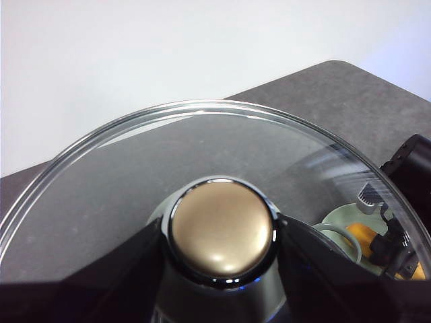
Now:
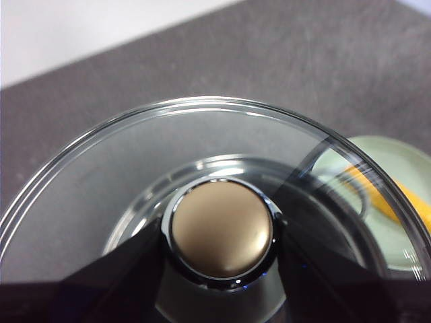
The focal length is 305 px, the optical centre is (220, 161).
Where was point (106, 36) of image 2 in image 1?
hidden
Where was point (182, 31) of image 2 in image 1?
hidden
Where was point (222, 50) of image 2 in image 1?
[242, 129]
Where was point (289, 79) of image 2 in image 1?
[298, 152]
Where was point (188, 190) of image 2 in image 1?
moved
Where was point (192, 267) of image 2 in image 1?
moved
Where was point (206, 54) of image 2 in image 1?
[229, 132]
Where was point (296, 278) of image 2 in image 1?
on the gripper
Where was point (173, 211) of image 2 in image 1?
moved
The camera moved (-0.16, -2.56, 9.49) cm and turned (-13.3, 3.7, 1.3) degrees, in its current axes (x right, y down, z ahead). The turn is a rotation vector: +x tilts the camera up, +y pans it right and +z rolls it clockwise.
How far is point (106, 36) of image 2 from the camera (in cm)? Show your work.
In image 1: hidden, so can't triangulate
Estimated depth ≈ 62.0 cm
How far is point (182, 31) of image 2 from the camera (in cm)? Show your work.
In image 1: hidden, so can't triangulate
Estimated depth ≈ 69.0 cm
